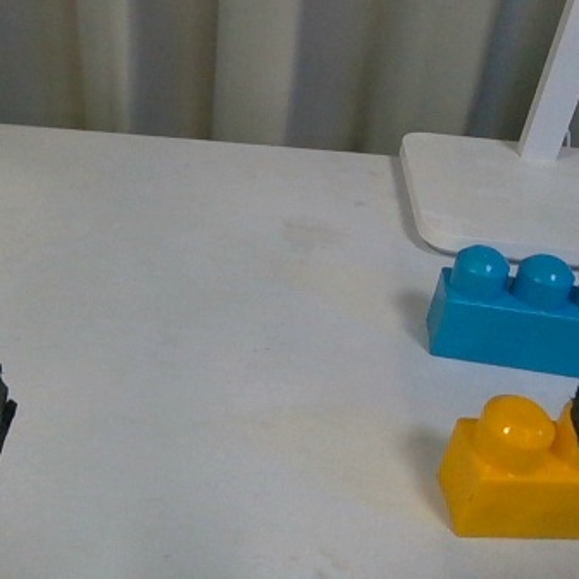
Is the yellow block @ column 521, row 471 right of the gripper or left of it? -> Right.
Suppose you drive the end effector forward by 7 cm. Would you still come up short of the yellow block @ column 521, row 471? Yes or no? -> Yes.
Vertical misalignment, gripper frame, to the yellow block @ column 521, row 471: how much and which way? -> 13.5 cm down.
